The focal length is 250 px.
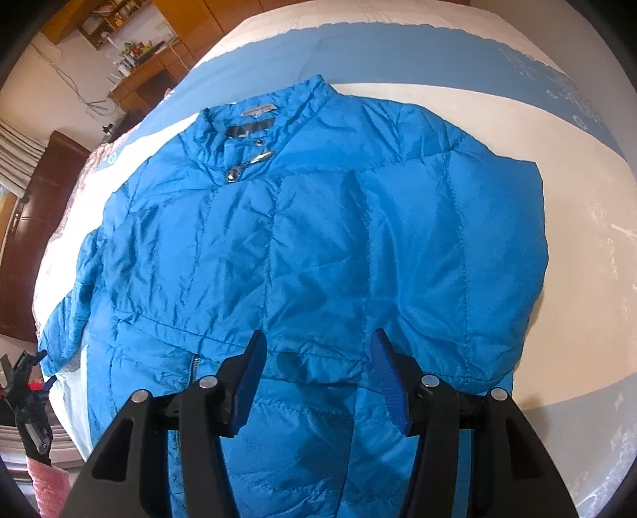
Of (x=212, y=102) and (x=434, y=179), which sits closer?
(x=434, y=179)

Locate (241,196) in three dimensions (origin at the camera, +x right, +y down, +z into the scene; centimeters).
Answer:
(-6.3, -5.9, 18.8)

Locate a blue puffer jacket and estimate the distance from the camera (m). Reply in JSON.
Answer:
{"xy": [318, 238], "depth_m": 0.167}

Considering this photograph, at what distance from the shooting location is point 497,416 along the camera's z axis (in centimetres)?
5.1

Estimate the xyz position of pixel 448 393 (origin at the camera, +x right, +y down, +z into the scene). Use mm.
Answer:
(43, 41, 66)

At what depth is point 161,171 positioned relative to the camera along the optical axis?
0.244 meters

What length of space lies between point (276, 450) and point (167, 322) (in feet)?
0.429

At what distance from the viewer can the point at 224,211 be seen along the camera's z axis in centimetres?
18.7

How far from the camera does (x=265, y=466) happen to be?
0.408ft

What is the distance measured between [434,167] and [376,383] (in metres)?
0.147

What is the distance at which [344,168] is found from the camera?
7.48 inches

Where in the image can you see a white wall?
(581, 46)

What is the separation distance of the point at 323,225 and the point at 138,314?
0.192 meters

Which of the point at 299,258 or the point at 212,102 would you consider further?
the point at 212,102

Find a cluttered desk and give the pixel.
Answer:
[135, 63]

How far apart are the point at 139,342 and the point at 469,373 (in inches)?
10.51

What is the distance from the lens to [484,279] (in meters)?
0.117

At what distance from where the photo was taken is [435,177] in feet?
0.470

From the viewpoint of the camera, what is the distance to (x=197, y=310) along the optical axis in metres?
0.166

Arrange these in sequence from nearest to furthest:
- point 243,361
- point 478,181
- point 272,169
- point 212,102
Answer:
1. point 243,361
2. point 478,181
3. point 272,169
4. point 212,102
